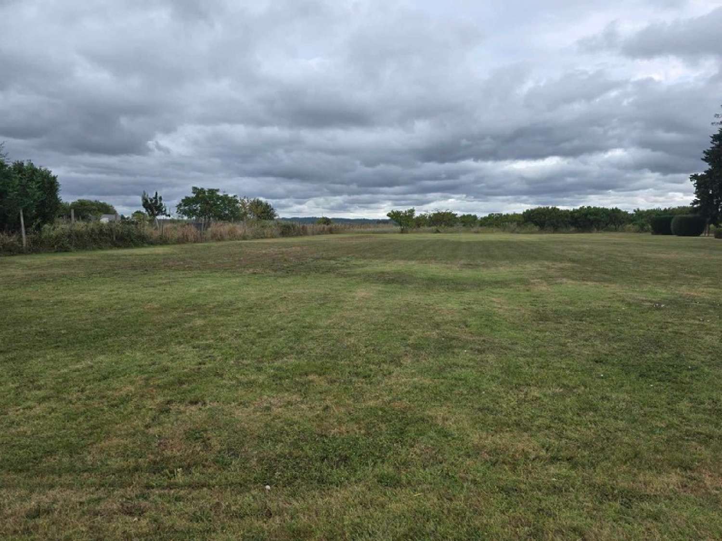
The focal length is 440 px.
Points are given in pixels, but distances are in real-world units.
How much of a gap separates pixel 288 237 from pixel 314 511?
129ft

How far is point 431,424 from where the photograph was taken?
10.5 feet

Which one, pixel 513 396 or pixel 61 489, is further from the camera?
pixel 513 396

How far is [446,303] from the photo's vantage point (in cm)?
789

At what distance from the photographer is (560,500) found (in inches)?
92.3

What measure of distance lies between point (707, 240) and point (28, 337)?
126 feet

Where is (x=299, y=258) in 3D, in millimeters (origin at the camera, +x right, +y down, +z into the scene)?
(-2387, -468, 17156)

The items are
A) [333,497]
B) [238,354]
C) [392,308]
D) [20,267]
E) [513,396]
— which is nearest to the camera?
[333,497]

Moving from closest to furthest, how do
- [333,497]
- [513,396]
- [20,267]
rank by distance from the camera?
[333,497], [513,396], [20,267]

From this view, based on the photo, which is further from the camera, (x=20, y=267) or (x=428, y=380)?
(x=20, y=267)

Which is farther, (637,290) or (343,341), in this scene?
(637,290)

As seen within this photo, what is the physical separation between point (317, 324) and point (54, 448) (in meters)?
3.61

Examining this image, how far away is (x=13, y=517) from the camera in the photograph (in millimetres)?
2238

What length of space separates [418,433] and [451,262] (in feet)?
41.2

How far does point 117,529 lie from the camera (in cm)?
216

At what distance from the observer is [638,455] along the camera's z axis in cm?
280

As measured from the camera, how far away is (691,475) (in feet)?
8.51

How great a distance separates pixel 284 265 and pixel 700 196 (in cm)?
3911

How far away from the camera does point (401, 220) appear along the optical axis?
57.6 metres

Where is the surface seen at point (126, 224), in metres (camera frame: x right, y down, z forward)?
(-12.81, -2.50, 24.08)

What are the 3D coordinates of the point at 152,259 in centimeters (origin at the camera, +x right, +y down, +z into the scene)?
(-757, -39, 1605)

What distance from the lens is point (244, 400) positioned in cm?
364

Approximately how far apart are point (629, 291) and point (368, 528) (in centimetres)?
891
